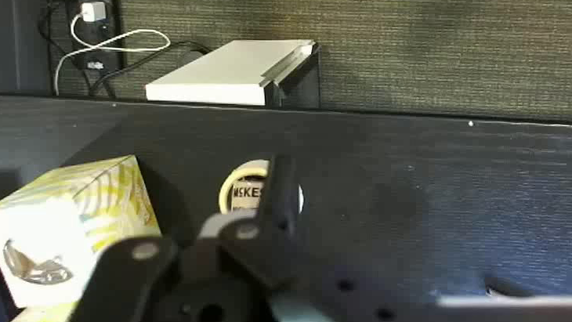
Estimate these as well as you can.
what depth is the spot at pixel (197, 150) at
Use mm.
Close to 697 millimetres.

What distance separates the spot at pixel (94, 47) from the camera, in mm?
Roughly 1502 millimetres from the viewpoint.

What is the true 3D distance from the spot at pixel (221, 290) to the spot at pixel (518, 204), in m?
0.572 metres or so.

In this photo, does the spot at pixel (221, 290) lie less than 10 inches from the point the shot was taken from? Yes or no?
Yes

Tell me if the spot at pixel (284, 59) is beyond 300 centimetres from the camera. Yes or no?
No

